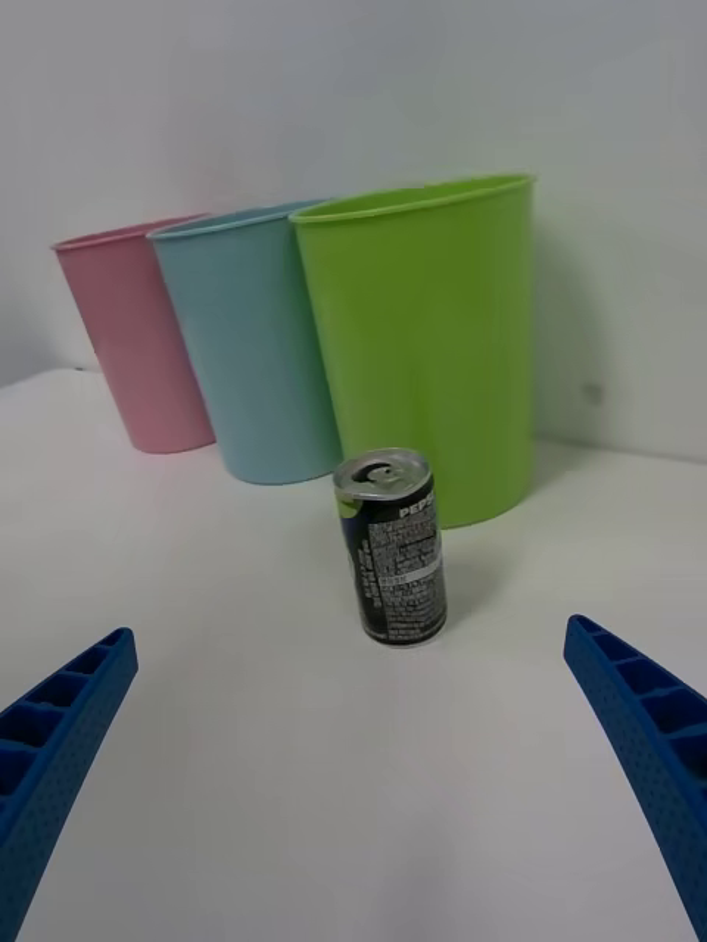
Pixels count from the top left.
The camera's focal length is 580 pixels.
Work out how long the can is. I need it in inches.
4.4 inches.
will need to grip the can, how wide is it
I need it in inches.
Maybe 2.0 inches.
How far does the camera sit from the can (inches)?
I'd estimate 11.8 inches.
